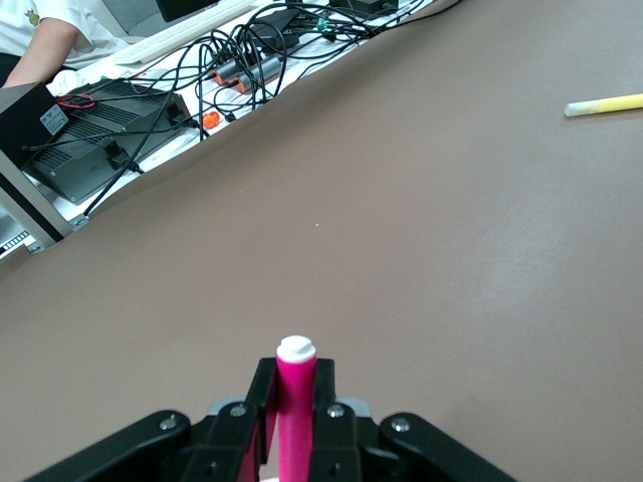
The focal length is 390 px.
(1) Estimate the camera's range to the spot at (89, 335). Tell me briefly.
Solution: The camera depth at the spot at (89, 335) is 397 mm.
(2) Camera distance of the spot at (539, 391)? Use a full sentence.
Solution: The spot at (539, 391) lies at roughly 275 mm from the camera.
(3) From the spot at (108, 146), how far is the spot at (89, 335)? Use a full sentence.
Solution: A straight line from the spot at (108, 146) to the spot at (89, 335) would be 335 mm long.
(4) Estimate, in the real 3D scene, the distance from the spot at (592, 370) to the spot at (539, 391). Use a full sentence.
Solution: The spot at (592, 370) and the spot at (539, 391) are 42 mm apart.
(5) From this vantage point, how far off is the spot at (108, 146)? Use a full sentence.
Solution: From the viewpoint of this photo, the spot at (108, 146) is 602 mm away.
